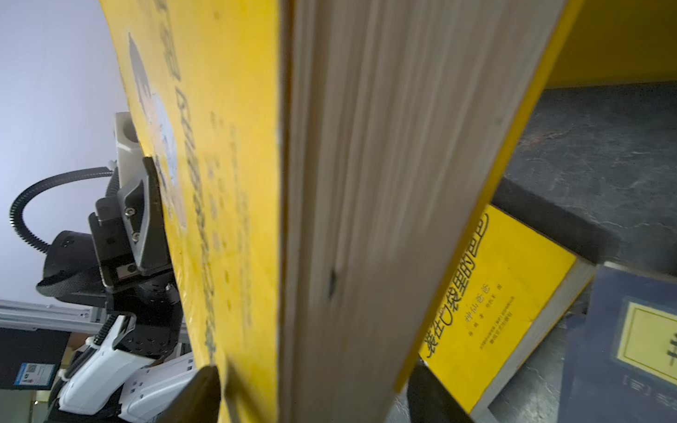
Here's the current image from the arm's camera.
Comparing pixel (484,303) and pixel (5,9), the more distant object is pixel (5,9).
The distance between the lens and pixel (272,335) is 0.060 m.
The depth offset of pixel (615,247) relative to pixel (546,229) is -0.040 m.
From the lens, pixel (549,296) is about 0.219 m away.
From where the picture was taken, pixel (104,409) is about 0.403 m away.
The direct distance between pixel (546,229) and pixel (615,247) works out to 0.045 m.
